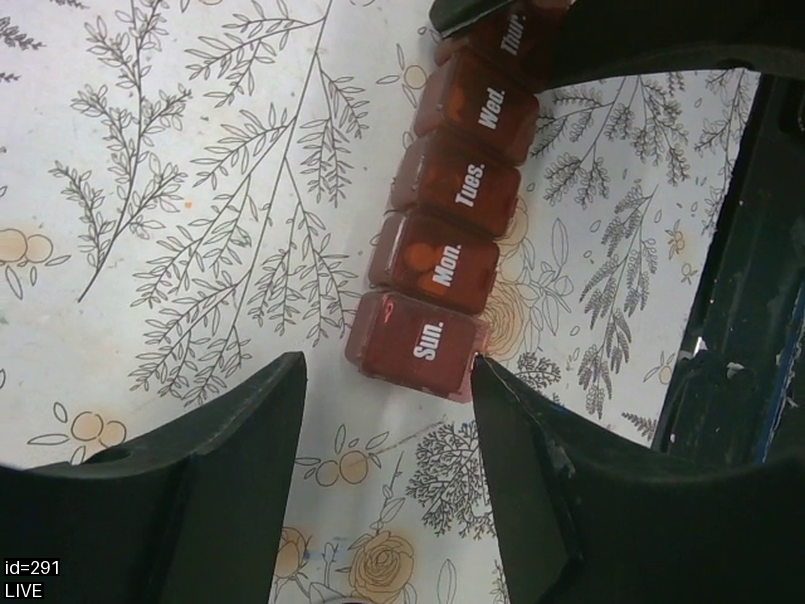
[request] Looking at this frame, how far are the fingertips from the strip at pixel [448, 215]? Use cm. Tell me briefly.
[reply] Around 5.4 centimetres to the strip at pixel [448, 215].
